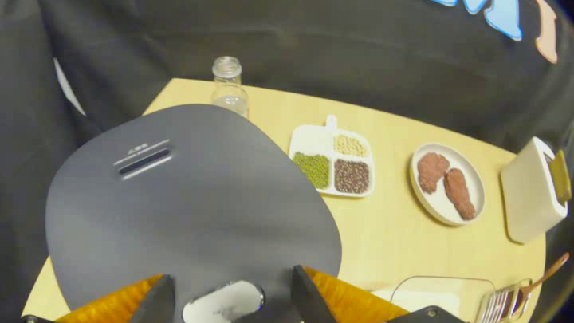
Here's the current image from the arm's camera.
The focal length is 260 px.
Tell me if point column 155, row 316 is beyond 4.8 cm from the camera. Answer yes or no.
yes
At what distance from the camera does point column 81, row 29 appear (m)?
Point column 81, row 29 has a depth from the camera of 0.426 m.
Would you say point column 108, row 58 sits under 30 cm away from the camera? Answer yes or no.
no
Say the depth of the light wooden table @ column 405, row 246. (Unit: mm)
Seen from the camera, the light wooden table @ column 405, row 246 lies at a depth of 405 mm.
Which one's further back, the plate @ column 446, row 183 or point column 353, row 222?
For the plate @ column 446, row 183 versus point column 353, row 222, the deeper object is the plate @ column 446, row 183.
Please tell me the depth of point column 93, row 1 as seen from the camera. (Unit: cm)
From the lens, point column 93, row 1 is about 37.8 cm away.
